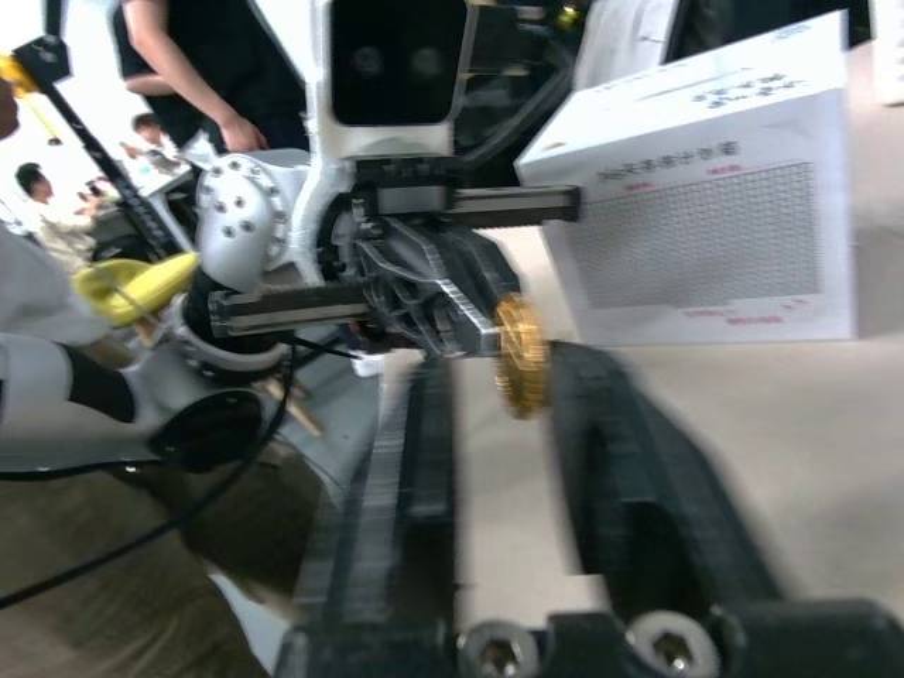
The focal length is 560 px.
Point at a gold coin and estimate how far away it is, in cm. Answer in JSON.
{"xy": [523, 363], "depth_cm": 8.9}
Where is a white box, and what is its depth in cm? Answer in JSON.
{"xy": [708, 158], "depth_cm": 28.1}
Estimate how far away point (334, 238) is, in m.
0.18
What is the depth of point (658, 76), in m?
0.36
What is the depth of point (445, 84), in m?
0.17
